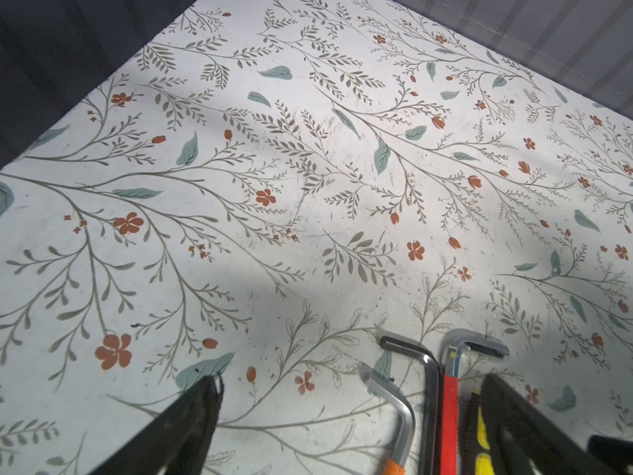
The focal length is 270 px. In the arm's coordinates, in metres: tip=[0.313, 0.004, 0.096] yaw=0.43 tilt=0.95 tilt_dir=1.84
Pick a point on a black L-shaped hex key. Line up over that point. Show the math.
Black L-shaped hex key: pixel (394, 343)
Going straight down, the gripper lands at: (318, 387)
Gap right in the picture ≈ 0.051 m
Gap up in the picture ≈ 0.024 m
Picture right, in the arm's axes = (cos(yaw), sin(yaw)) = (cos(0.43), sin(0.43)) = (0.909, 0.417)
Picture up, in the arm's axes = (-sin(yaw), cos(yaw)) = (-0.417, 0.909)
Move = gap right * picture right + gap up * picture up = 0.051 * (0.909, 0.417) + 0.024 * (-0.417, 0.909) = (0.036, 0.043) m
Target = tip + move = (0.313, 0.004) + (0.036, 0.043) = (0.349, 0.047) m
Length of the move = sqrt(0.036^2 + 0.043^2) = 0.056 m
Lined up before the move (within 0.02 m)? 0.056 >= 0.02, so no
